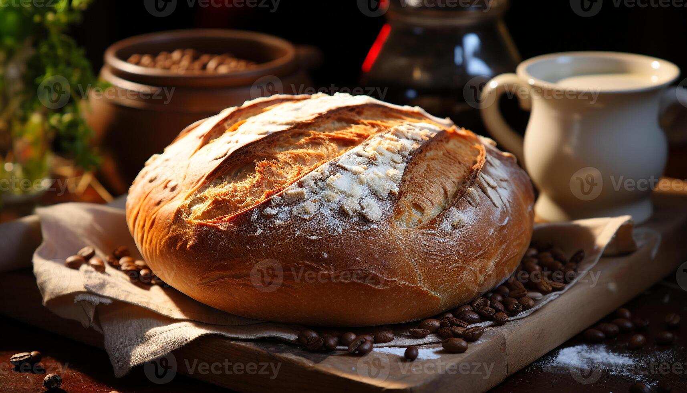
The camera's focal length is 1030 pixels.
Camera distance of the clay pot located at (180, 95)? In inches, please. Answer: around 26.5 inches
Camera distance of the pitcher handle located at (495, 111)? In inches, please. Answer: around 26.4 inches
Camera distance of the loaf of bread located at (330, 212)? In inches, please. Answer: around 20.9 inches
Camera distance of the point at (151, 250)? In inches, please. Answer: around 21.8 inches
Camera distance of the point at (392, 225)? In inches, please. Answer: around 21.0 inches
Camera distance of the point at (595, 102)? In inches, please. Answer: around 24.3 inches
